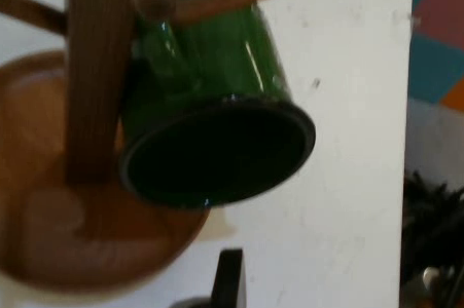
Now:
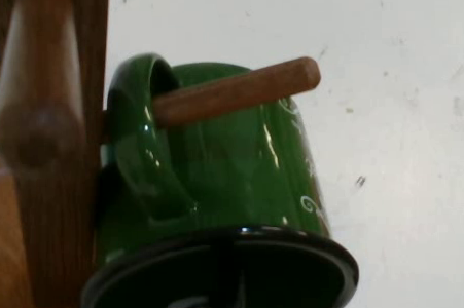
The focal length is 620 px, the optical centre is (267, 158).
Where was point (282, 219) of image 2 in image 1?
[259, 89]
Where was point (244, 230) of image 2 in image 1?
[233, 97]
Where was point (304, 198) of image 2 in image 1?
[274, 78]
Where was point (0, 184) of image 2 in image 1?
[26, 91]
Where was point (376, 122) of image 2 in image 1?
[327, 34]
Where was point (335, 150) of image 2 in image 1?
[294, 58]
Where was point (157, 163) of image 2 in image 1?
[173, 51]
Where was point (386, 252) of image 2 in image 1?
[338, 138]
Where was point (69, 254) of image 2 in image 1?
[99, 133]
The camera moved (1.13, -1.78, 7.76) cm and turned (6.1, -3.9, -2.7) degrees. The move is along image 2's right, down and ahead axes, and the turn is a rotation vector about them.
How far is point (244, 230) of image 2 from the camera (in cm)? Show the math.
Match in image 1: (233, 97)
Lens distortion: small
With the camera's turn undone = (233, 97) rotated by (-6.1, 3.9, 2.7) degrees = (277, 163)
Shift in y = 163 - 230 = -67 px
Pixels from centre = 163 - 158 = 5 px
Depth = (focal length × move down - pixels from centre × move ahead) / shift = (620 × (-1.78) - 5 × 7.76) / (-67) = (-1103.6 - 38.8) / (-67) = -1142.4 / (-67) = 17.1 cm
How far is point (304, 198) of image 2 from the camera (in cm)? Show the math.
Match in image 1: (274, 78)
Lens distortion: small
With the camera's turn undone = (274, 78) rotated by (-6.1, 3.9, 2.7) degrees = (318, 146)
Shift in y = 146 - 198 = -52 px
Pixels from centre = 146 - 158 = -12 px
Depth = (focal length × move down - pixels from centre × move ahead) / shift = (620 × (-1.78) - (-12) × 7.76) / (-52) = (-1103.6 - (-93.12)) / (-52) = -1010.48 / (-52) = 19.4 cm
